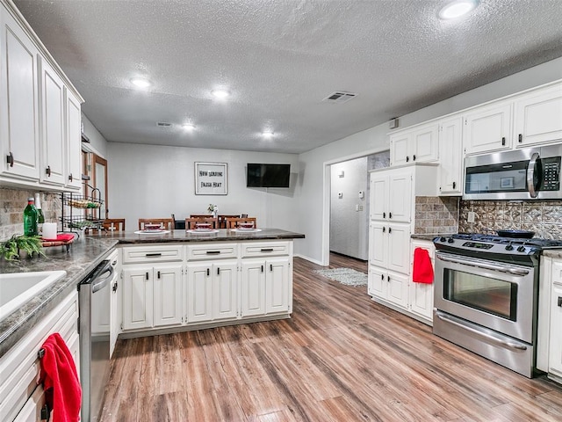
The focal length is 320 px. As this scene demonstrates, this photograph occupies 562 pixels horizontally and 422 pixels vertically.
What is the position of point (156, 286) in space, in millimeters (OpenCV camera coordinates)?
(-1131, 683, 2869)

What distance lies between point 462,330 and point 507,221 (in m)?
1.16

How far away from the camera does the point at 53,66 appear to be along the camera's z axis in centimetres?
203

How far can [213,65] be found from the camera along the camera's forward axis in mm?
2762

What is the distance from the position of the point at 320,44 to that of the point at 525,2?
1.26 meters

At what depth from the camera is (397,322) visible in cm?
333

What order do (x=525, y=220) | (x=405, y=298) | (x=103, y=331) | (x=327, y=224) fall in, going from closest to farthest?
(x=103, y=331) < (x=525, y=220) < (x=405, y=298) < (x=327, y=224)

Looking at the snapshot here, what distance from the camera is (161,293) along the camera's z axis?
2.89 meters

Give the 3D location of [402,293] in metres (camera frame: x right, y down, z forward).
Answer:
(1.35, 0.91, 3.51)

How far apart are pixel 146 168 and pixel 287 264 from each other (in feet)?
14.4

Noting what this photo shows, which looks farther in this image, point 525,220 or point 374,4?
point 525,220

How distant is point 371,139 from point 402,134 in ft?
3.62

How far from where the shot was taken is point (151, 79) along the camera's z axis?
3055 millimetres

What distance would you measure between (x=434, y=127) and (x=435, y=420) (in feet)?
8.99

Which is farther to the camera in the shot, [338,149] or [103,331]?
[338,149]

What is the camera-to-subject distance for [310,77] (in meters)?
3.01

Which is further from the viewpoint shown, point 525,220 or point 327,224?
point 327,224

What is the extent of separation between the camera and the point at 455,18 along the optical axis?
6.68ft

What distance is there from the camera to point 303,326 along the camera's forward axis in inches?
126

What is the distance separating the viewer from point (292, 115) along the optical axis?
170 inches

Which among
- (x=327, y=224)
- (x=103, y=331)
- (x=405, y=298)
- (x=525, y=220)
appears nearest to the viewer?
(x=103, y=331)

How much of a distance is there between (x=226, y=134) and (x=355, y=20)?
369 centimetres

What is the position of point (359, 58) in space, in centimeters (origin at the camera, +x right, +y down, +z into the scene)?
(65, -125, 260)
